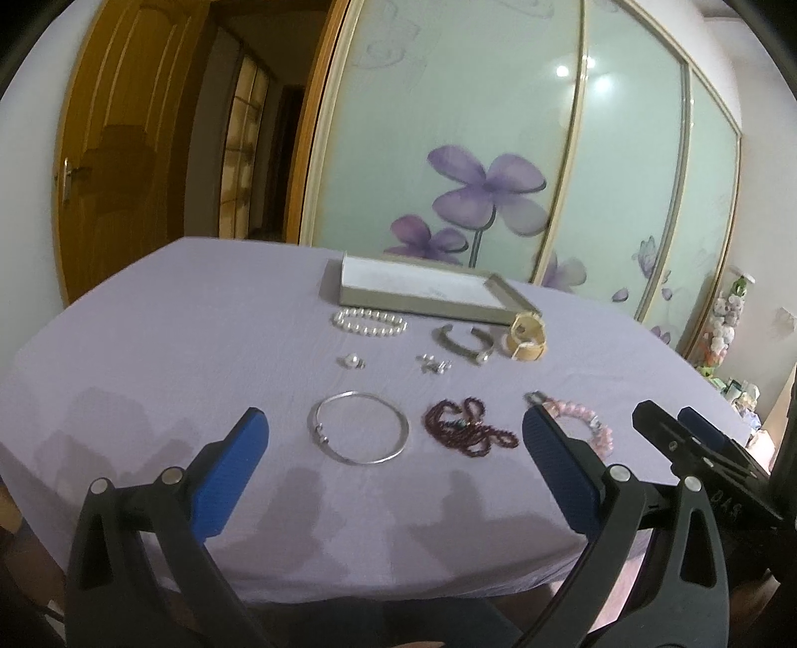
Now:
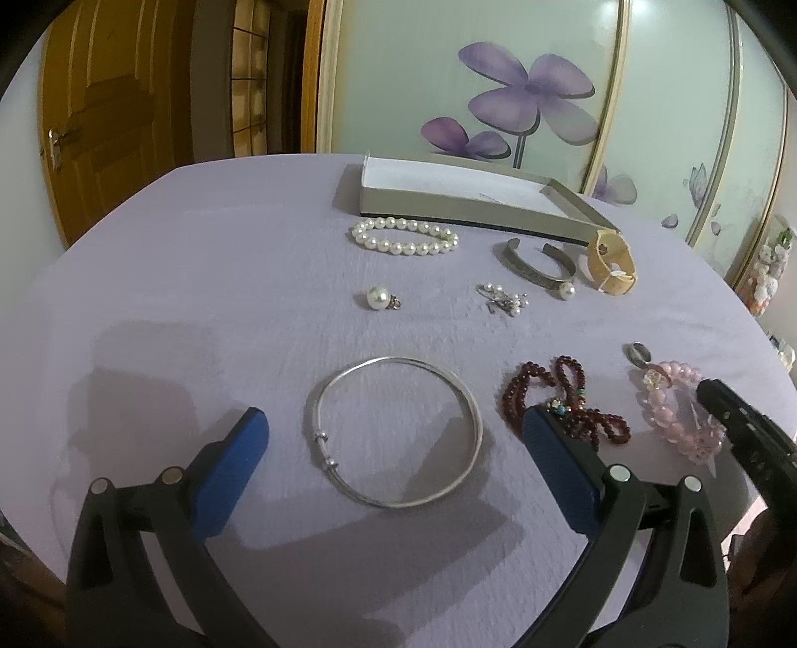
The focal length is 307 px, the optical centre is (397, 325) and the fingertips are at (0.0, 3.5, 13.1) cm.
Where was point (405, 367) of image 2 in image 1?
[366, 399]
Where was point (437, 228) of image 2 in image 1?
[393, 317]
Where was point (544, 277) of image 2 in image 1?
[466, 350]
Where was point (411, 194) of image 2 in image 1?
[376, 292]
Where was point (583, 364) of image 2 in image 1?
[485, 402]
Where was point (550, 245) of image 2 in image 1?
[477, 328]
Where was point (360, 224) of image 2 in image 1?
[339, 312]
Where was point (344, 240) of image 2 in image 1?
[328, 323]
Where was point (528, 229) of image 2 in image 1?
[463, 316]
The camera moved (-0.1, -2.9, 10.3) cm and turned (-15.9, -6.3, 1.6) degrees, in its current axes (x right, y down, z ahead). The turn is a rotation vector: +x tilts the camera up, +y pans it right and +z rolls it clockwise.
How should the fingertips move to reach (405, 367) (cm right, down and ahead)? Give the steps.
In image 1: (366, 399)
Lens distortion: small
Corrected for the turn = (366, 399) rotated by (15.9, 6.3, -1.6) degrees = (401, 313)
Shift in y = 313 − 367 = -54 px
Pixels from centre = 313 − 325 = -12 px
Depth = (focal length × move down − pixels from centre × move ahead) ÷ shift = (307 × (-2.9) − (-12) × 10.3) ÷ (-54) = (-890.3 − (-123.6)) ÷ (-54) = -766.7 ÷ (-54) = 14.2 cm
Right of the camera = (x − centre x) × depth ÷ focal length = (405 − 397) × 14.2 ÷ 307 = 0.4 cm
Down from the camera = (y − centre y) × depth ÷ focal length = (367 − 325) × 14.2 ÷ 307 = 1.9 cm
Offset = (right, down, depth) − fingertips = (0.4, 1.9, 14.2) − (0.0, 3.5, 13.1) = (0.4, -1.6, 1.1) cm
Would closing now pinch that exact spot? no
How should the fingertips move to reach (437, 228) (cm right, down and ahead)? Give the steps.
In image 1: (393, 317)
Lens distortion: too large to triangulate
Estimated depth ≈ 24.2 cm
Right of the camera ≈ 3.3 cm
Down from the camera ≈ -8.0 cm
Offset = (right, down, depth) − fingertips = (3.3, -8.0, 24.2) − (0.0, 3.5, 13.1) = (3.3, -11.5, 11.1) cm
Would closing now pinch that exact spot? no
